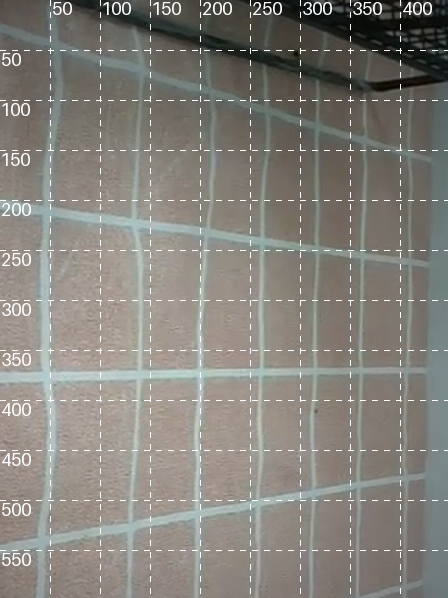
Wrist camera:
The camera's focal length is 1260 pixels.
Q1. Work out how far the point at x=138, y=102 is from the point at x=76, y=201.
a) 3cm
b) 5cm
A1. b

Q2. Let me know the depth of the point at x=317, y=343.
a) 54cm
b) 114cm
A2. a

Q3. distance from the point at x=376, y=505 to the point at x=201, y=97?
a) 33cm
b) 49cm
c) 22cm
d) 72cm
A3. c

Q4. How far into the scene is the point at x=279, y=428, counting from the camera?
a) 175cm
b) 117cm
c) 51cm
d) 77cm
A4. c

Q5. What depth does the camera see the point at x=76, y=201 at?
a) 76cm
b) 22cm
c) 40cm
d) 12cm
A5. c

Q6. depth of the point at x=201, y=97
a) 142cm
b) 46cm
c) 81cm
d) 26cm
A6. b

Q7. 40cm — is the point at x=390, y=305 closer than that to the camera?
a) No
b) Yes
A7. a

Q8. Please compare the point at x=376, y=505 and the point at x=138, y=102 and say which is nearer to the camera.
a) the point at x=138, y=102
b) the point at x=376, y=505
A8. a

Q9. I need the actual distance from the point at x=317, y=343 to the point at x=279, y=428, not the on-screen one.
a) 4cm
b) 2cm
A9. a

